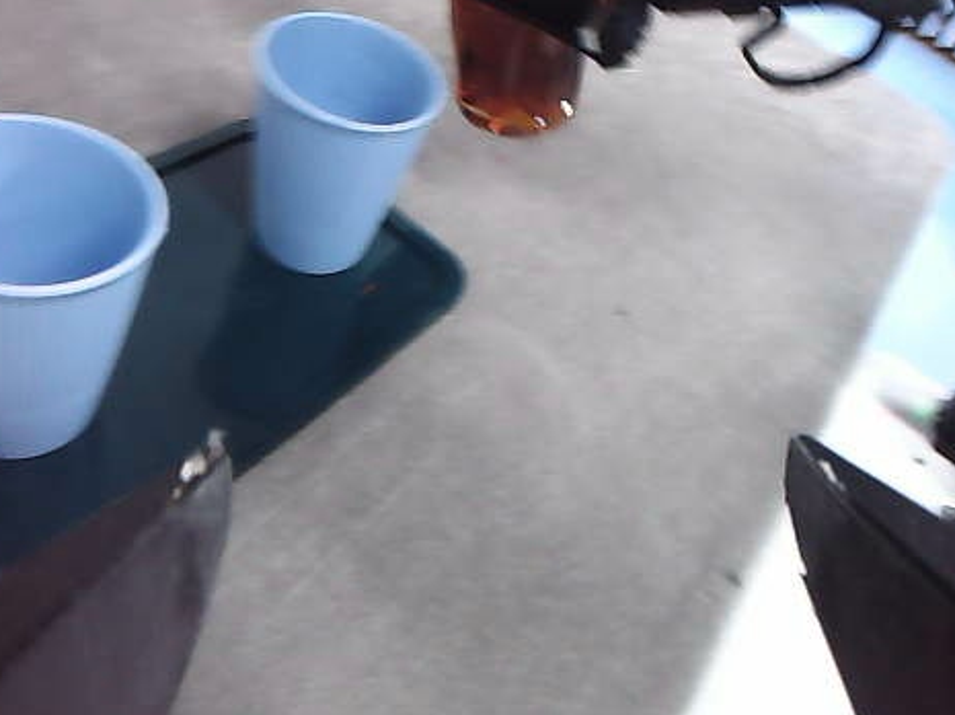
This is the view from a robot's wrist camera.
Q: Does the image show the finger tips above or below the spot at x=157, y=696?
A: Above.
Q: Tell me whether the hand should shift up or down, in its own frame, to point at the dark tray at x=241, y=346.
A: Down.
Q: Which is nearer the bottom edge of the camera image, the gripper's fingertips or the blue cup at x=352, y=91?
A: The gripper's fingertips.
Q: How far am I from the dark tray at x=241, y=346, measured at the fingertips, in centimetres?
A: Approx. 33.7 cm.
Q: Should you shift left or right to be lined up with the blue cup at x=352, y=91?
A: Left.
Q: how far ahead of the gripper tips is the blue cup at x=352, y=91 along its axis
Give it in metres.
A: Approx. 0.371 m.
